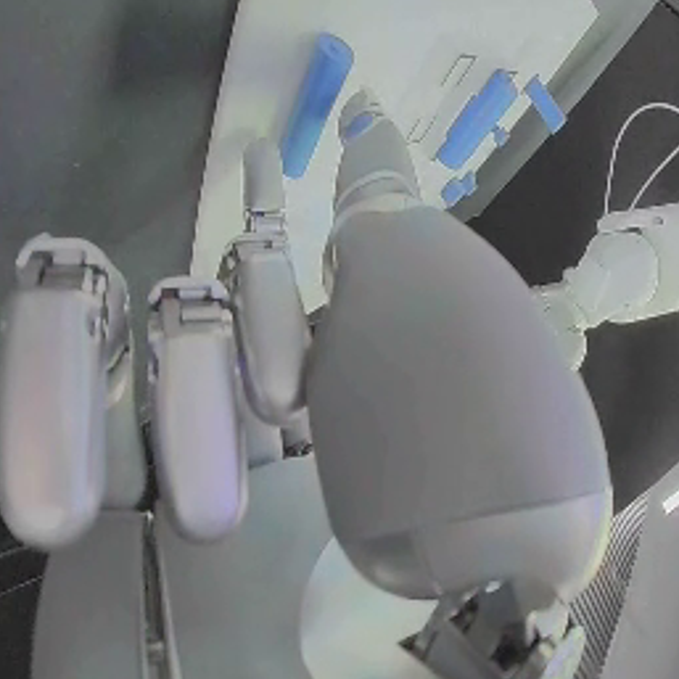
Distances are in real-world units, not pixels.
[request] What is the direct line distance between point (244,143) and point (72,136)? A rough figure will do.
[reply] 6 cm
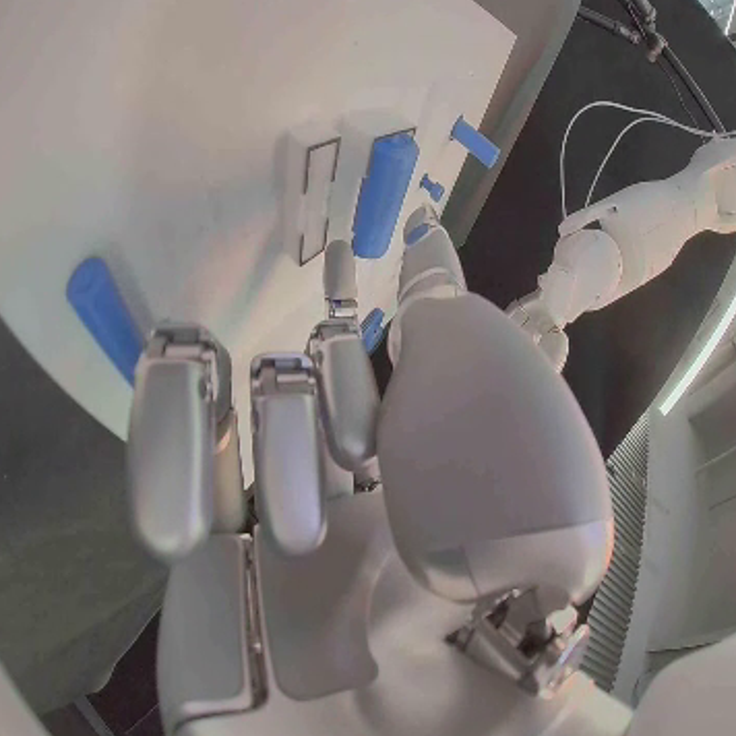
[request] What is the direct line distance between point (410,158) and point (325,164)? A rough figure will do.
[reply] 4 cm
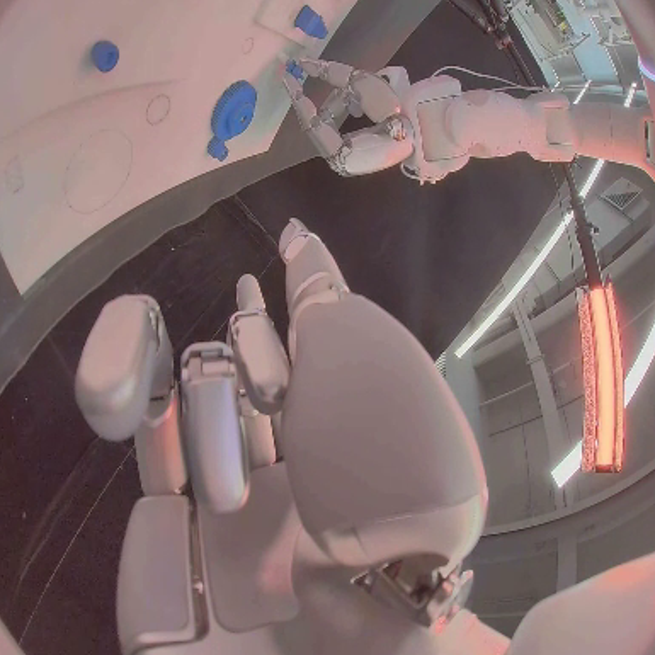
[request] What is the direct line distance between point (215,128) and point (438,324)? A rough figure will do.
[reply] 118 cm
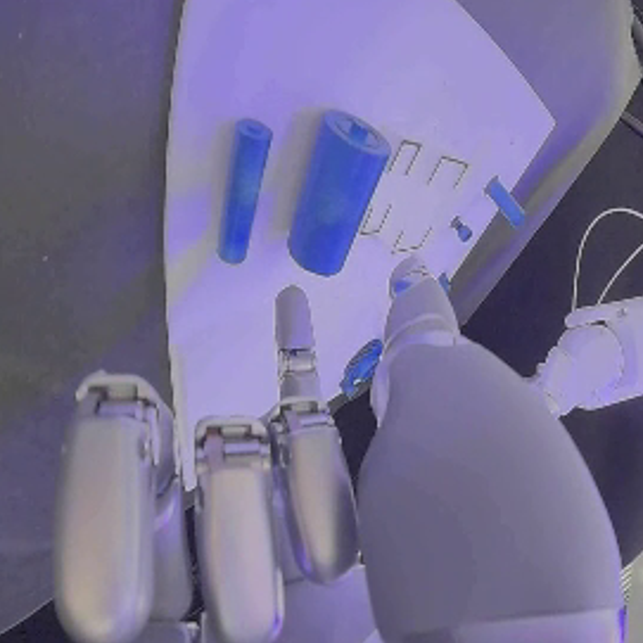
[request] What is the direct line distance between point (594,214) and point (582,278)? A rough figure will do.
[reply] 13 cm
